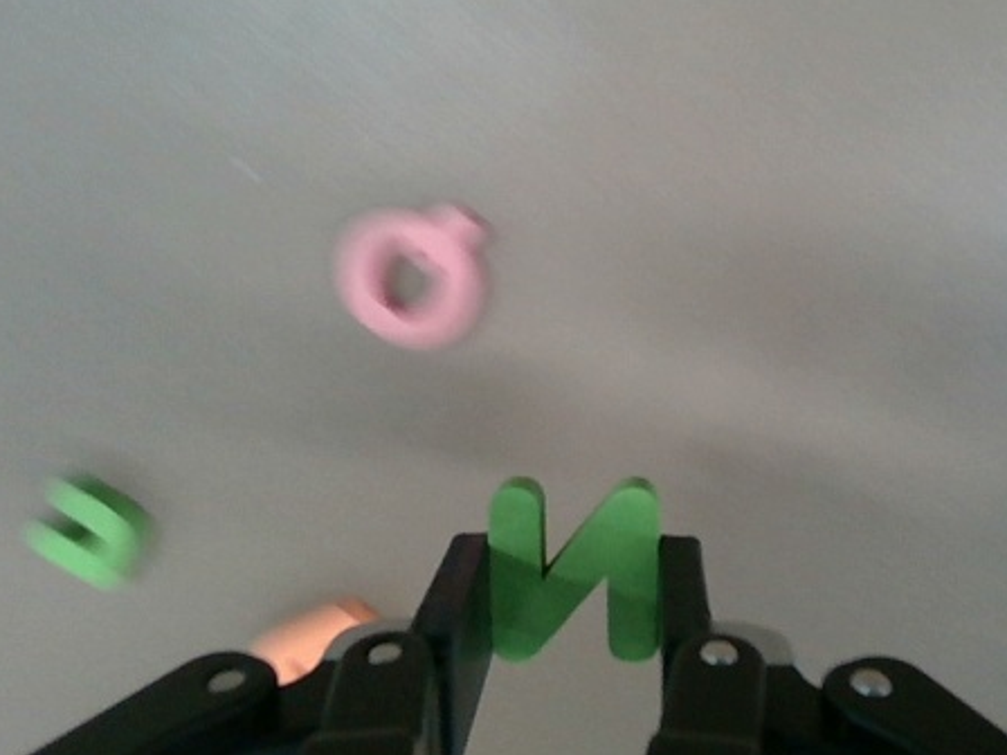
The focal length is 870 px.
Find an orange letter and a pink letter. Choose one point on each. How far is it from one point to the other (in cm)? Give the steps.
Orange letter: pixel (309, 630), depth: about 23.8 cm
Pink letter: pixel (412, 273), depth: about 22.8 cm
Gap across the image: about 10.3 cm
Depth gap = 23.8 - 22.8 = 1.0 cm
Straight-line distance = sqrt(gap across the image^2 + depth gap^2) = sqrt(10.3^2 + 1.0^2) = 10.3 cm
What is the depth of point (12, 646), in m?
0.252
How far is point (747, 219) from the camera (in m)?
0.221
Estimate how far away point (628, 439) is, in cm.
23.2
